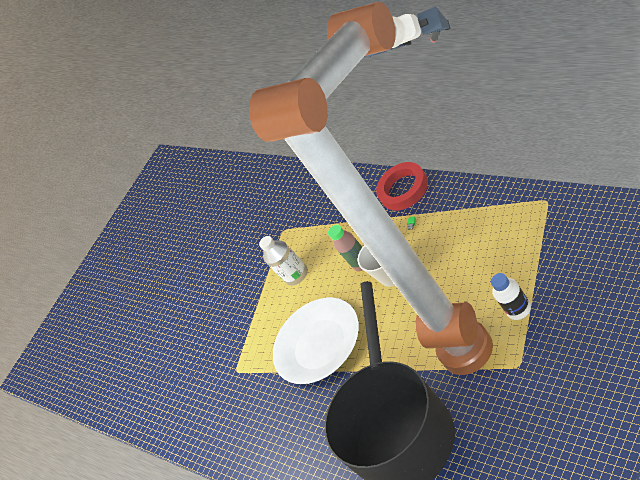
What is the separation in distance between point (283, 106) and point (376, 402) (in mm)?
688

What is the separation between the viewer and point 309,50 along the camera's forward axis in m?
3.870

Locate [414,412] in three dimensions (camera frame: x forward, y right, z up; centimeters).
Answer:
(179.2, 17.1, -31.1)

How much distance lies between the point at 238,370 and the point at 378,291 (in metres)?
0.344

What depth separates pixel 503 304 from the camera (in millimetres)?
1767

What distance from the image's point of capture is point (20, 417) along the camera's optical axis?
3.464m

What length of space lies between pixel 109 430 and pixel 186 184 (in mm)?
697

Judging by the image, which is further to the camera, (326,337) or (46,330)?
(46,330)

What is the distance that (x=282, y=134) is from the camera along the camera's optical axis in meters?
1.393

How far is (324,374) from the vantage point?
1.934 metres

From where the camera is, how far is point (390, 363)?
174.3 centimetres

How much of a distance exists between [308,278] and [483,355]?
1.663 ft

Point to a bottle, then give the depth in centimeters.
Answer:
(283, 261), 209.5 centimeters

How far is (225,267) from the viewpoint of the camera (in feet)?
7.559

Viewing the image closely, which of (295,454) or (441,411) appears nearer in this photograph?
(441,411)

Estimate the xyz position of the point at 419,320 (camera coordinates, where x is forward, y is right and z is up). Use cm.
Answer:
(174.2, 17.5, -14.1)

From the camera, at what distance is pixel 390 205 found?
2.116m

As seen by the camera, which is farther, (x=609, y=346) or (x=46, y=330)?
(x=46, y=330)
